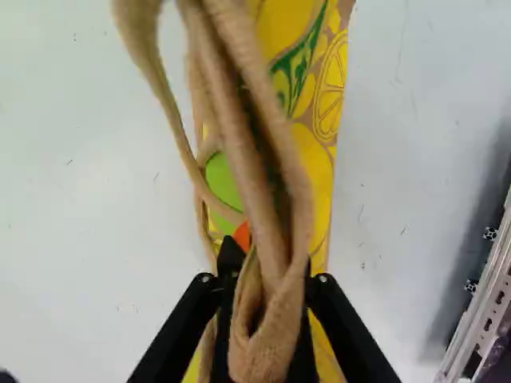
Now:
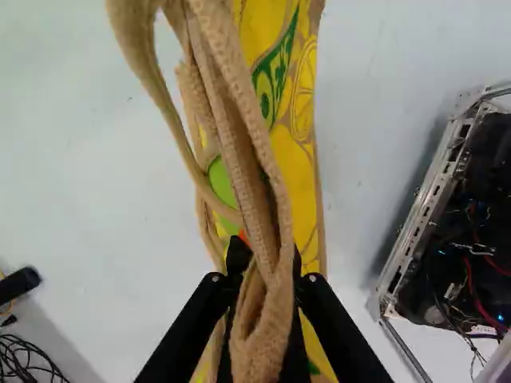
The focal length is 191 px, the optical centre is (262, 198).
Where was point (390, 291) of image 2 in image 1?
[468, 376]
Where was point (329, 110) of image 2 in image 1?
[347, 139]
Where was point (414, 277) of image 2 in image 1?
[498, 359]
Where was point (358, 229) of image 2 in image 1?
[409, 290]
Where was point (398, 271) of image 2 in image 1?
[476, 351]
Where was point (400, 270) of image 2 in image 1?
[479, 351]
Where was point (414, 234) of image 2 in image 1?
[497, 302]
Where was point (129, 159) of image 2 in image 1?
[86, 242]
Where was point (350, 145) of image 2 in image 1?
[383, 182]
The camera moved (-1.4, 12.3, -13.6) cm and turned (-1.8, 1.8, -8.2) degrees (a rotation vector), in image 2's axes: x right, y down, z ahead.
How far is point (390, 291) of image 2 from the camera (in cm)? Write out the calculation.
Match in image 1: (468, 376)
Lens distortion: too large to triangulate
Depth by eye ≈ 46.2 cm
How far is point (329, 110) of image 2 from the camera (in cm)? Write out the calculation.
Match in image 1: (347, 139)
Lens distortion: small
Without the rotation = (347, 139) rotated by (1.8, -1.8, 8.2) degrees = (349, 146)
Shift in y = 146 - 110 = 36 px
Pixels from centre = 146 - 198 = -52 px
Depth = (focal length * move down - pixels from centre * move ahead) / shift = (191 * 12.3 - (-52) * (-13.6)) / 36 = (2349.3 - 707.2) / 36 = 1642.1 / 36 = 45.6 cm
